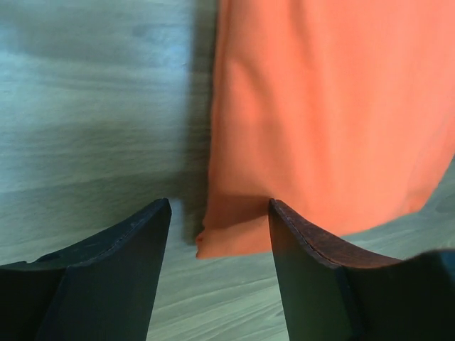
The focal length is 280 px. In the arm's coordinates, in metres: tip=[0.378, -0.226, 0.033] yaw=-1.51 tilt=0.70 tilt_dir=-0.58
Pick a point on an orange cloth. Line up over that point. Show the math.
Orange cloth: pixel (334, 117)
Where the gripper would land: (218, 204)
Gap right in the picture ≈ 0.072 m
Gap up in the picture ≈ 0.042 m
Picture right, in the arm's axes = (cos(yaw), sin(yaw)) = (cos(-1.51), sin(-1.51)) = (0.061, -0.998)
Picture up, in the arm's axes = (-sin(yaw), cos(yaw)) = (0.998, 0.061)
Move = gap right × picture right + gap up × picture up = 0.072 × (0.061, -0.998) + 0.042 × (0.998, 0.061) = (0.046, -0.069) m
Goal = tip + move = (0.378, -0.226) + (0.046, -0.069) = (0.424, -0.295) m
Length of the move = √(0.046² + (-0.069)²) = 0.083 m
Lined up before the move (within 0.02 m)? 0.083 ≥ 0.02, so no
